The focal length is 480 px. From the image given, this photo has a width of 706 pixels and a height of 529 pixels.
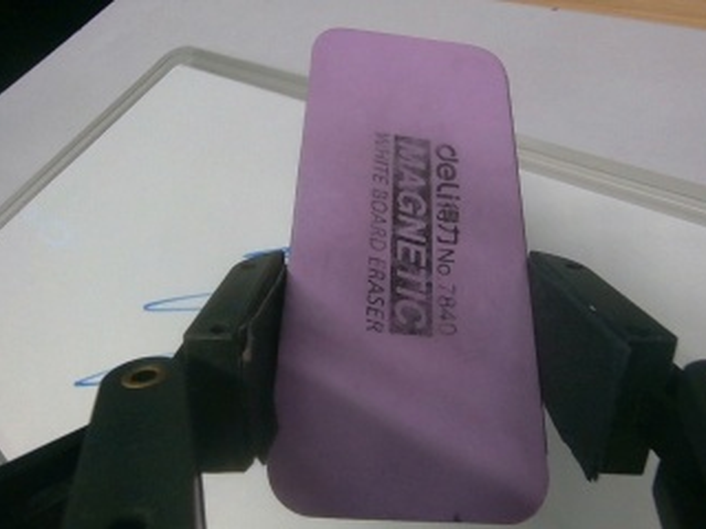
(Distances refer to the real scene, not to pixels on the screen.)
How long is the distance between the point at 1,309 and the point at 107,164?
0.105 m

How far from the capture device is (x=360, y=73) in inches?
4.44

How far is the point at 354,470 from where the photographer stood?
0.081 m

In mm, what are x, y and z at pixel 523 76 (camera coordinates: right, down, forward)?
(93, -102, 258)

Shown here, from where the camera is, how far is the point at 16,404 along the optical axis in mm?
225

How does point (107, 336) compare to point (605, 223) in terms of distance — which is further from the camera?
point (107, 336)

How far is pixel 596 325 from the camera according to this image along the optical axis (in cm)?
7.2

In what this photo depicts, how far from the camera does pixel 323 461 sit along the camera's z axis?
0.081 m

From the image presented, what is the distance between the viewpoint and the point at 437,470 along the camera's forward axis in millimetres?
81

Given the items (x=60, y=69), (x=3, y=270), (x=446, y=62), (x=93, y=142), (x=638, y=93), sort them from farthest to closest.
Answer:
(x=60, y=69), (x=93, y=142), (x=3, y=270), (x=638, y=93), (x=446, y=62)

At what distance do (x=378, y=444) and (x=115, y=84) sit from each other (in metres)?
0.388

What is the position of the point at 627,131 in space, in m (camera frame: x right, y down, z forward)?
(0.128, -0.062, 0.221)

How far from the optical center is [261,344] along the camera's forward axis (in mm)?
78

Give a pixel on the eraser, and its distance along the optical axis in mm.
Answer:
[402,274], 92 mm

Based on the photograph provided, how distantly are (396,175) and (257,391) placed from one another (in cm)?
5.1

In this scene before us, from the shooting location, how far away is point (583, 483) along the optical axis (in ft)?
0.485

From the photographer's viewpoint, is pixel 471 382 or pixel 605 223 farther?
pixel 605 223

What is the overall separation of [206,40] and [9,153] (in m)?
0.172
